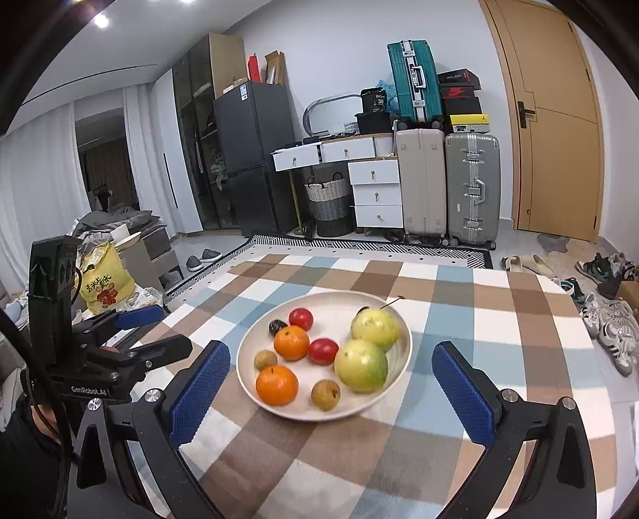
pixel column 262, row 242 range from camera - 215 cm
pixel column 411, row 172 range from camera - 142 cm
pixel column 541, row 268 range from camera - 101 cm
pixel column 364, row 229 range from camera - 189 cm
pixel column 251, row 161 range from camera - 191 cm
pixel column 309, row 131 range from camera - 202 cm
